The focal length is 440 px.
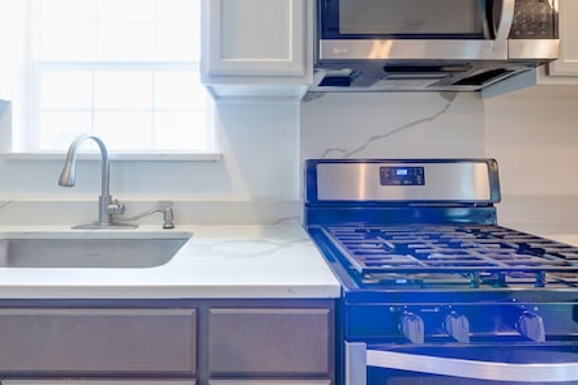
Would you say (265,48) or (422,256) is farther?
(265,48)

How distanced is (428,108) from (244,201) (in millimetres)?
760

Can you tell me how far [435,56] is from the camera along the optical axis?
47.0 inches

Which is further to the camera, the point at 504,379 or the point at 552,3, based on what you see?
the point at 552,3

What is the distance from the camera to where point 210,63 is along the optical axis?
1239mm

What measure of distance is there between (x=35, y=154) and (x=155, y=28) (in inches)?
26.9

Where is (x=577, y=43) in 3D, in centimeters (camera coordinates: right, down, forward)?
(86, -44, 133)

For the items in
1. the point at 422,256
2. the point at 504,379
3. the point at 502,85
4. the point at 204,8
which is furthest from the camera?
the point at 502,85

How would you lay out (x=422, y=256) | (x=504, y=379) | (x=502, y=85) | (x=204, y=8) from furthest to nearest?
(x=502, y=85) > (x=204, y=8) > (x=422, y=256) > (x=504, y=379)

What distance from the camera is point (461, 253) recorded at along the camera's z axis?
1072 millimetres

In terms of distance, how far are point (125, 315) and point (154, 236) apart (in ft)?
2.07

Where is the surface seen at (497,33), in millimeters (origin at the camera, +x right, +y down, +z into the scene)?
(553, -423, 1174)

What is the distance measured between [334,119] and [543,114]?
30.6 inches

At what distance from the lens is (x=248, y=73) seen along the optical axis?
4.11 feet

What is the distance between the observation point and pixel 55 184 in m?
1.61

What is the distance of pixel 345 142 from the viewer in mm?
1620

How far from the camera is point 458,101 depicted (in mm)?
1639

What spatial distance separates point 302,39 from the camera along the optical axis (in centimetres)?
125

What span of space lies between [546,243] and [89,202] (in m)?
1.50

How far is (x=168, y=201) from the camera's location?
1.61 m

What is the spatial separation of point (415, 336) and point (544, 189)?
113 cm

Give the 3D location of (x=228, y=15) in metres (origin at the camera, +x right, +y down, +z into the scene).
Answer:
(-0.17, -0.51, 1.24)
